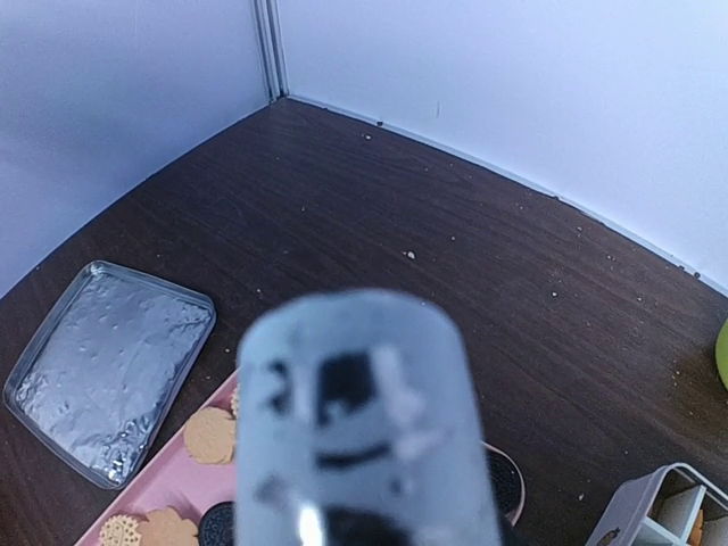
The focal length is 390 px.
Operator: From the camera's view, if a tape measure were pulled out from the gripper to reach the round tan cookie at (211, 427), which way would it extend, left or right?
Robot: Left
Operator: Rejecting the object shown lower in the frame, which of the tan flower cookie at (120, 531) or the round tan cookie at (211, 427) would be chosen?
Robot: The round tan cookie
